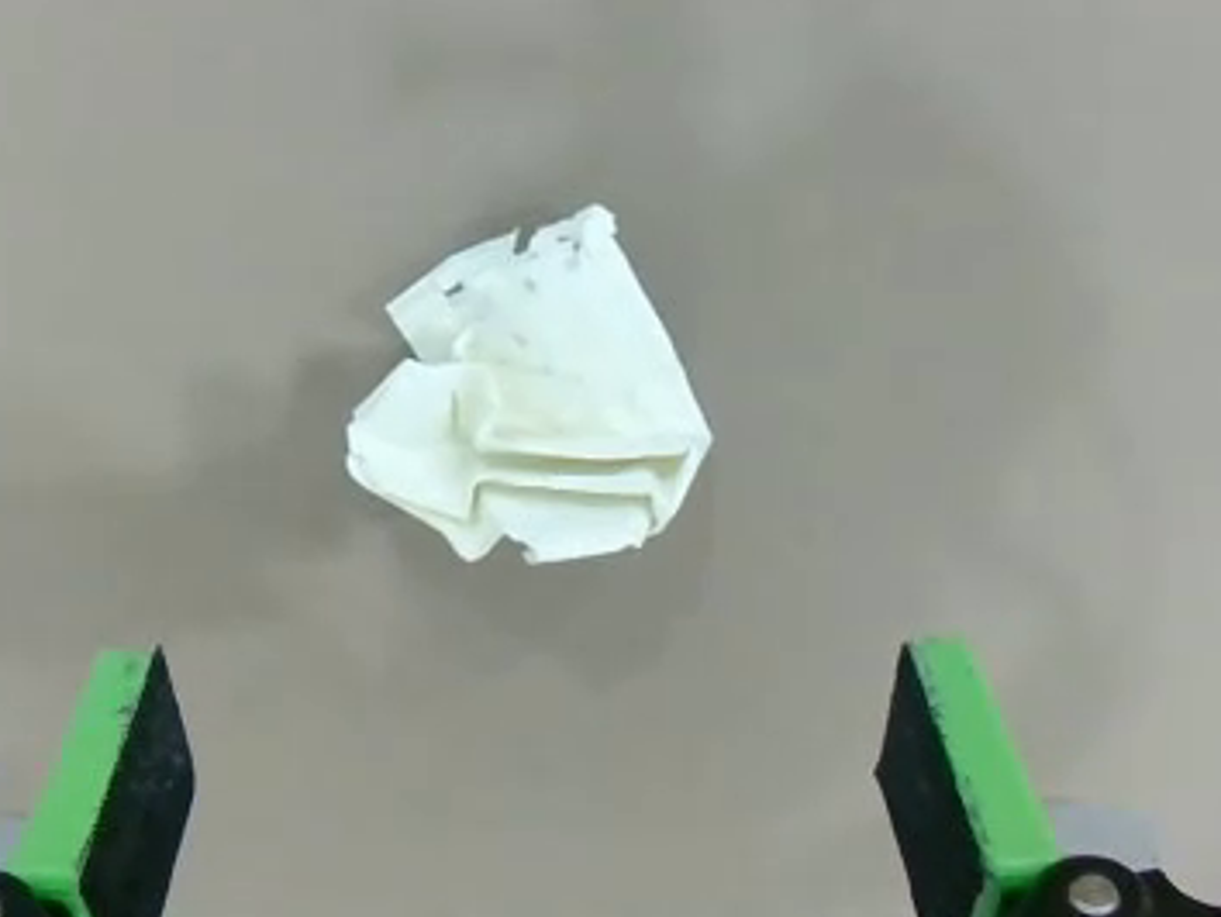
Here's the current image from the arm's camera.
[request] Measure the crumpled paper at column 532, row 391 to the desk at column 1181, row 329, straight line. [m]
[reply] My estimate is 0.129 m.
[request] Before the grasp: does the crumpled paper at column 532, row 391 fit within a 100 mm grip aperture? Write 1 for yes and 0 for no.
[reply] 1
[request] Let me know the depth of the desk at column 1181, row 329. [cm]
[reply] Depth: 22.9 cm.
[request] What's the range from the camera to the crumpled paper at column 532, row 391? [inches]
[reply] I'd estimate 8.6 in.
